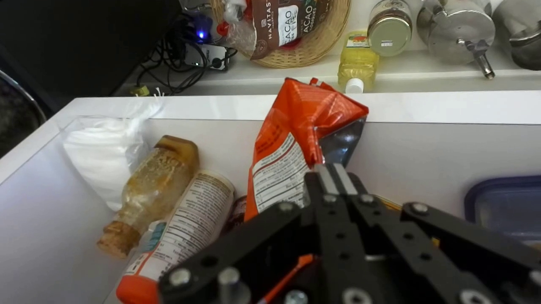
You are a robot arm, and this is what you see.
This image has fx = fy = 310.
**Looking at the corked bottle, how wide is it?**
around 4.6 cm

